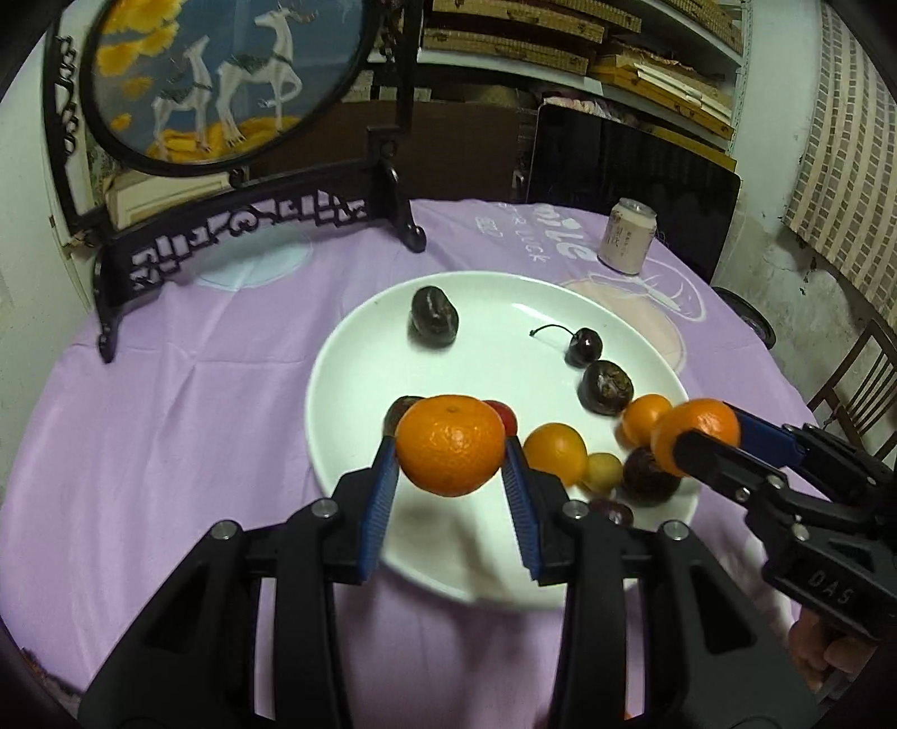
Prompt: Pushing the yellow fruit at 603,470 away from the mandarin at 451,444: right or left, camera view?
1) left 2) right
Response: 2

Prompt: Viewed from the camera, which direction does the mandarin at 451,444 move if it trades places with the yellow fruit at 603,470: left or right?
1) left 2) right
Response: 2

Prompt: Flicking between left and right images of a stereo camera here, which would appear to jump less: the mandarin at 451,444 or the cherry at 583,346?
1) the mandarin 2) the cherry
Response: 2

